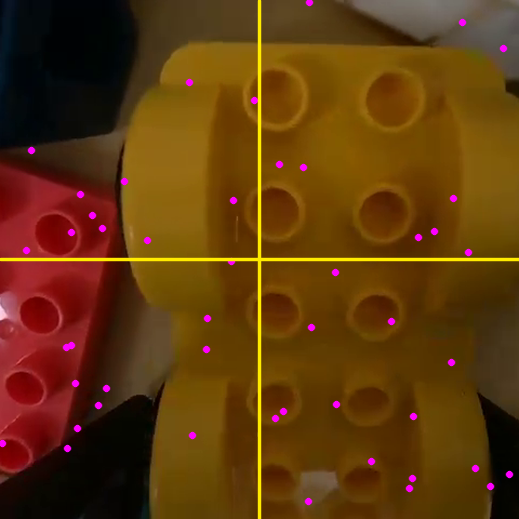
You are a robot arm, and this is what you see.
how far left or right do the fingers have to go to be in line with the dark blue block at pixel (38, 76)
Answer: left: 37 mm
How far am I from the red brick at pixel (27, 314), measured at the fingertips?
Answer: around 60 mm
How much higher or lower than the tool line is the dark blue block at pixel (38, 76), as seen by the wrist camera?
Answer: up: 71 mm
